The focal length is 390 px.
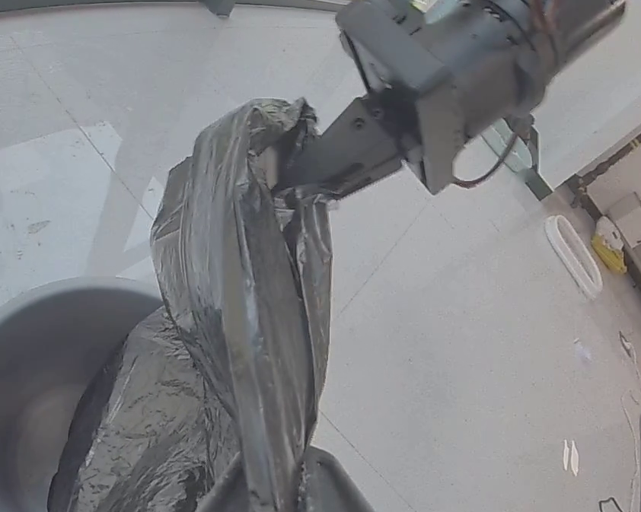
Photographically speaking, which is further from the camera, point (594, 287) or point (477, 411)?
point (594, 287)

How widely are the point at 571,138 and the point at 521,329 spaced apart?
1491mm

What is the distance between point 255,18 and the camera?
1245 millimetres

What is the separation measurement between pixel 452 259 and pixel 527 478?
0.612 meters

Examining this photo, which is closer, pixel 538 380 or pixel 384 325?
pixel 384 325

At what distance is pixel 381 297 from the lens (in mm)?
853

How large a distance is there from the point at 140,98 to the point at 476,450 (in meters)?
1.029

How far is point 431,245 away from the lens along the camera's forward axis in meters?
1.101

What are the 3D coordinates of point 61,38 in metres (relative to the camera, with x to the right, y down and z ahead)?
(-0.559, -0.484, 0.687)

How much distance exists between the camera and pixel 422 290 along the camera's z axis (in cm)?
95.9

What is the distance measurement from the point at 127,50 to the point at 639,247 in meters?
3.698

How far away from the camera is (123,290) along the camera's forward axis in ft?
0.871

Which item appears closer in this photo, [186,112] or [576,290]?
[186,112]

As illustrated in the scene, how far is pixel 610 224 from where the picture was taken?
2.771 meters

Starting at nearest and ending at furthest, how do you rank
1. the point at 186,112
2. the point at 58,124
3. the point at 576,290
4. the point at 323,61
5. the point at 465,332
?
the point at 58,124, the point at 186,112, the point at 465,332, the point at 323,61, the point at 576,290

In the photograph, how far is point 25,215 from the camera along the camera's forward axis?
0.481 metres

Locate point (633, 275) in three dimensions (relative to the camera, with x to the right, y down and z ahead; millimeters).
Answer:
(2627, 172, 2886)

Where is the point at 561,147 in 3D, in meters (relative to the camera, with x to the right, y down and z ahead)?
(1.402, -0.610, 2.083)

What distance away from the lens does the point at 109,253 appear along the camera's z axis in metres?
0.538

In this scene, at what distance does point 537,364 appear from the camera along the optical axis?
112.5cm

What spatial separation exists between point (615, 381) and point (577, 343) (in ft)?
1.247

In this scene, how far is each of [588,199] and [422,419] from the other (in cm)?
305.7

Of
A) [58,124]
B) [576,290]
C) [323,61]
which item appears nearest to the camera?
[58,124]
